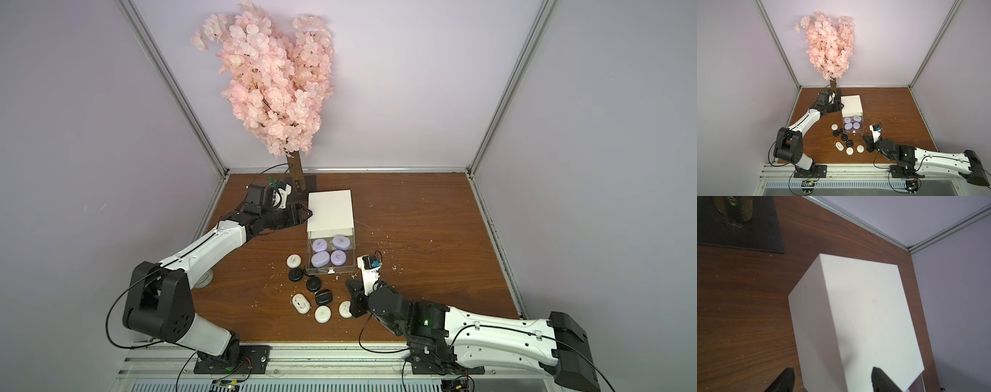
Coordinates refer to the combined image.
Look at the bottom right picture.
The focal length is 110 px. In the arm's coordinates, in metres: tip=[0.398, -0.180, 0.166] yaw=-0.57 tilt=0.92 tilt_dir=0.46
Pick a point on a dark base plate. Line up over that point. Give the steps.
Dark base plate: pixel (729, 224)
Spot straight below the gripper: (787, 352)
Gap right in the picture: about -0.120 m
Gap up in the picture: about 0.201 m
Picture right, in the arm's axes = (cos(yaw), sin(yaw)) = (cos(-0.57), sin(-0.57)) = (0.842, -0.540)
Picture up, in the arm's axes = (-sin(yaw), cos(yaw)) = (0.540, 0.842)
Move = gap right * picture right + gap up * picture up = -0.120 * (0.842, -0.540) + 0.201 * (0.540, 0.842) = (0.008, 0.234) m
Target = tip + move = (0.398, -0.180) + (0.008, 0.234) = (0.406, 0.054) m
Length of the move = sqrt(0.008^2 + 0.234^2) = 0.234 m
Lined up before moving (within 0.02 m)? 0.234 >= 0.02, so no
